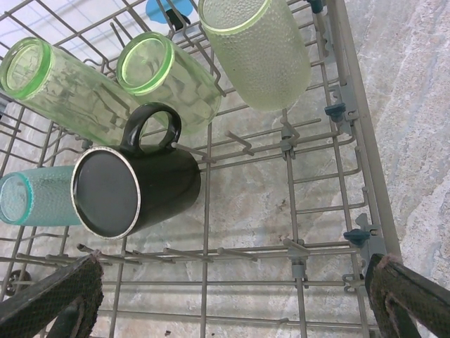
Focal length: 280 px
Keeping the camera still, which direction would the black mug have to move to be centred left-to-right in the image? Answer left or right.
right
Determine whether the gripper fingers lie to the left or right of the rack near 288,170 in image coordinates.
left
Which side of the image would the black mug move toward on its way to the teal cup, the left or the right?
left
